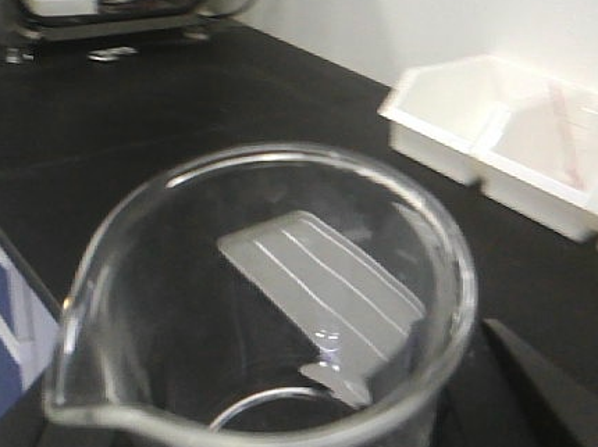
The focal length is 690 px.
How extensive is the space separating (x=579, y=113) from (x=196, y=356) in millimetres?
949

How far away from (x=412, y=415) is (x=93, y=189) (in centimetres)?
81.7

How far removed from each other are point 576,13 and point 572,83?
3.95 inches

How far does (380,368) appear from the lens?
12.1cm

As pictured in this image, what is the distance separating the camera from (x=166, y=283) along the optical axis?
0.121 m

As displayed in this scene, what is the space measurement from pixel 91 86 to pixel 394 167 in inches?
20.95

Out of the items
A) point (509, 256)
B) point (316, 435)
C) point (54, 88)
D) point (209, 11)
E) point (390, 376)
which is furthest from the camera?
point (209, 11)

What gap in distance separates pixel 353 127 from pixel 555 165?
0.301m

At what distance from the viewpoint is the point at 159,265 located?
120mm

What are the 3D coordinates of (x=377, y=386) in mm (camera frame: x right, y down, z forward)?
(14, 28, 120)

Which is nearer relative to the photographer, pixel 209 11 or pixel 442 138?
pixel 442 138

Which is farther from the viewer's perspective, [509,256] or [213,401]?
[509,256]

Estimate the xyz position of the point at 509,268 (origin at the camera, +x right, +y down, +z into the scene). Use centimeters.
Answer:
(23.1, 4.9, 76.6)

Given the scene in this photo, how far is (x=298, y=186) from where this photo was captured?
12.8 cm

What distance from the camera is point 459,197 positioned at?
2.998ft

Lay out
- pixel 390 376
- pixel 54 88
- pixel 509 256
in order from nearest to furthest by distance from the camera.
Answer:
pixel 390 376, pixel 509 256, pixel 54 88

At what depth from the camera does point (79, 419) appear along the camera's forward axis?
9.0 cm

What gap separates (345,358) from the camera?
135mm

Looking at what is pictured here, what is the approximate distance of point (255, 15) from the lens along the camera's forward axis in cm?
149.3

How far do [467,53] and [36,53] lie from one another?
75.1 centimetres

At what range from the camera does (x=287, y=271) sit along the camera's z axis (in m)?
0.138

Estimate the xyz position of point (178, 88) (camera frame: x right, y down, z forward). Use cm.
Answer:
(-20.2, -22.9, 115.0)

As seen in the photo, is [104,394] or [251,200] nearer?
[104,394]
